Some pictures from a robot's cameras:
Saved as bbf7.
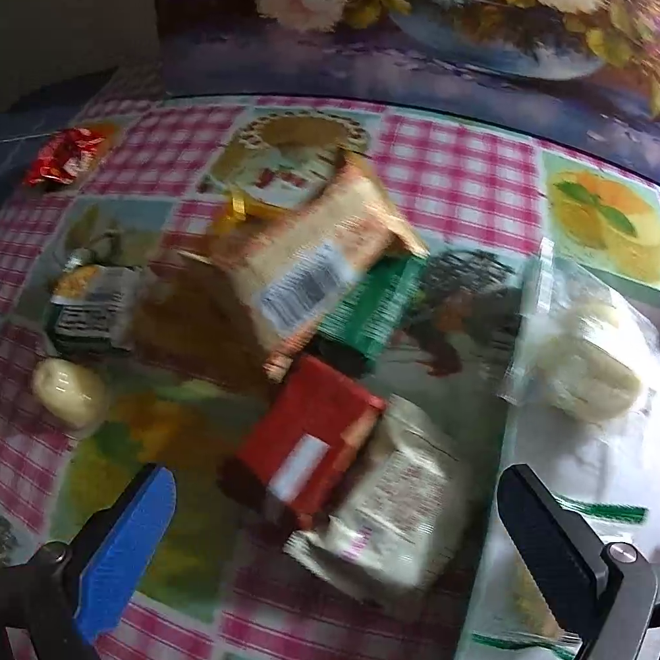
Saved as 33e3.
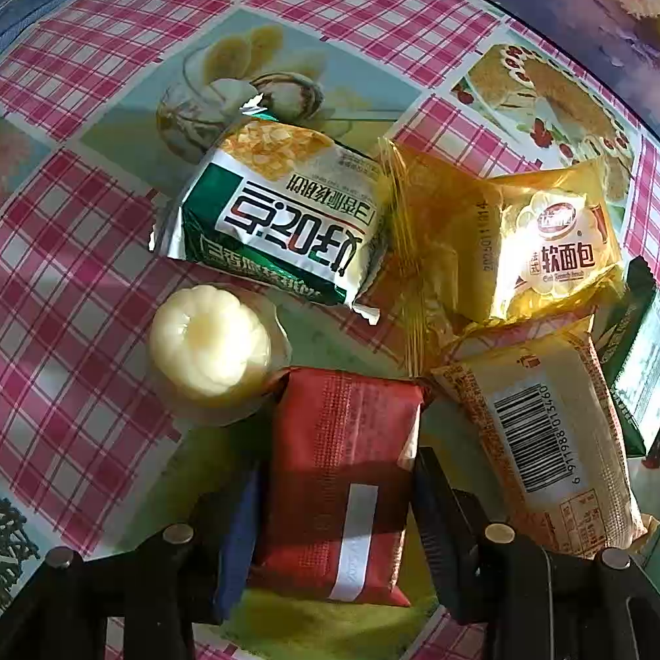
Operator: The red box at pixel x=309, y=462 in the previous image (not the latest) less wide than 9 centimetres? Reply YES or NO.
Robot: YES
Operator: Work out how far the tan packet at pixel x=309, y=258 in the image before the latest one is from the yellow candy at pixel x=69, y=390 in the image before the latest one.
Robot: Roughly 14.5 centimetres in a straight line.
